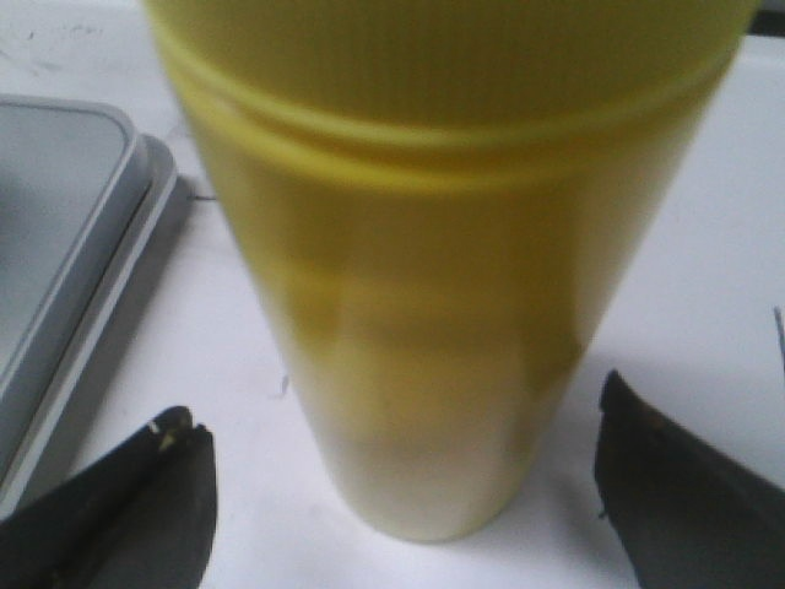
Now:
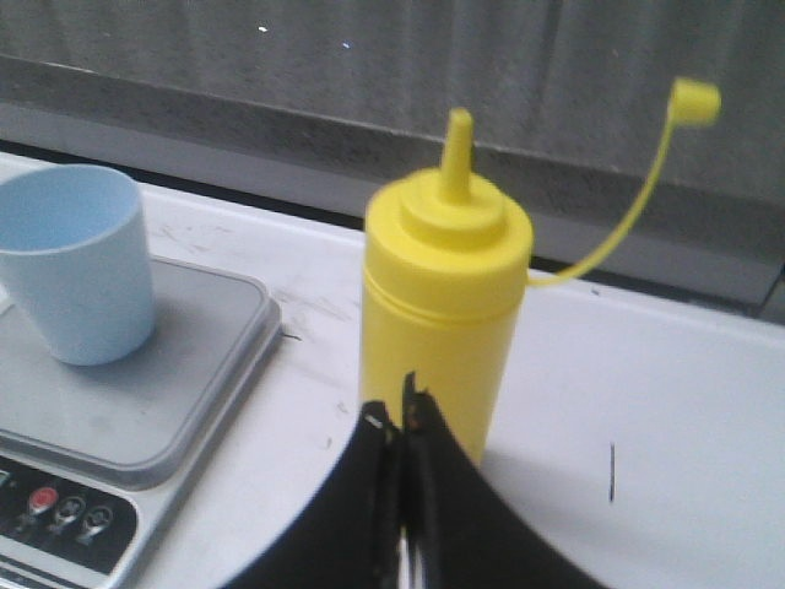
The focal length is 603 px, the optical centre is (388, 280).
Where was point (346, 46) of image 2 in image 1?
out of view
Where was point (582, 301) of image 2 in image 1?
hidden
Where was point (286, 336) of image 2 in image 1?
[197, 200]
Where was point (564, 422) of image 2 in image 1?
[684, 287]
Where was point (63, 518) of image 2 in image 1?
out of view
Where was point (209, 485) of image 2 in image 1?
hidden
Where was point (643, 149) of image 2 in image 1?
out of view
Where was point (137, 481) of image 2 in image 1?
out of view
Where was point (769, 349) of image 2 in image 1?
out of view
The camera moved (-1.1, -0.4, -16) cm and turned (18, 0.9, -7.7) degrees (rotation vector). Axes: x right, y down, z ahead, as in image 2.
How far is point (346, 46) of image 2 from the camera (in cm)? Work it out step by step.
Same point in image 1: out of view, so can't triangulate
Depth ≈ 56.5 cm
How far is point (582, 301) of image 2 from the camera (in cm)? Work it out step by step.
Same point in image 1: hidden, so can't triangulate
Depth ≈ 44.7 cm
